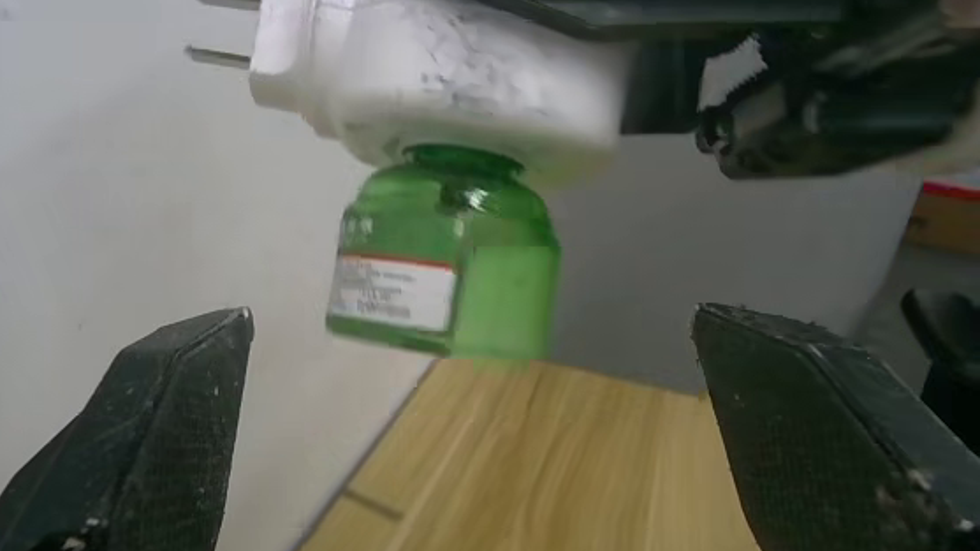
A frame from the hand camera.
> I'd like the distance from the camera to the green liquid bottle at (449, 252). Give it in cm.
10.9 cm
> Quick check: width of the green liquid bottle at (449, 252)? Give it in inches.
1.5 in
